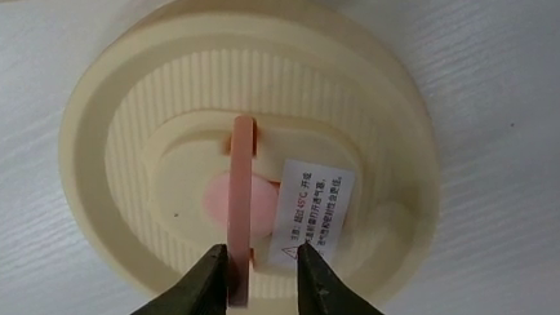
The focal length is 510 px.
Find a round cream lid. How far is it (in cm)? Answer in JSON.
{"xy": [333, 103], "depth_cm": 13.3}
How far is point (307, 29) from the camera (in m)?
0.120
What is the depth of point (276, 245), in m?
0.157
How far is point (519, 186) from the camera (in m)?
0.153
